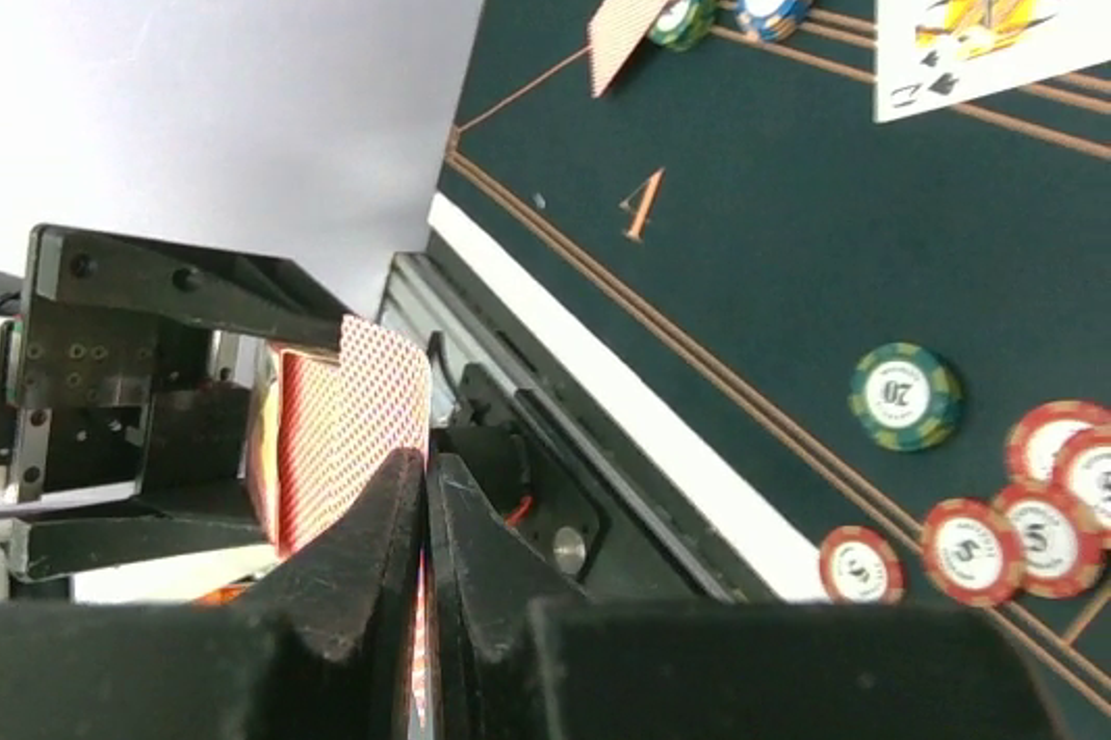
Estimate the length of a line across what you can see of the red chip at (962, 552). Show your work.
Real span ≈ 3.5 cm
Endpoints: (924, 552), (1022, 552)
Span in pixels = 1022 − 924 = 98 px
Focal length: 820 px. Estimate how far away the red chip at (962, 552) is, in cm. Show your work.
Distance = focal length × real span ÷ span in pixels = 820 × 3.5 ÷ 98 = 29.3 cm
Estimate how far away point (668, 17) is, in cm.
44.0
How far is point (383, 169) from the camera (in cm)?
75.9
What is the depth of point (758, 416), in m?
0.402
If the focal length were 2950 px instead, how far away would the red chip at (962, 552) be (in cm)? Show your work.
Distance = focal length × real span ÷ span in pixels = 2950 × 3.5 ÷ 98 = 105.4 cm
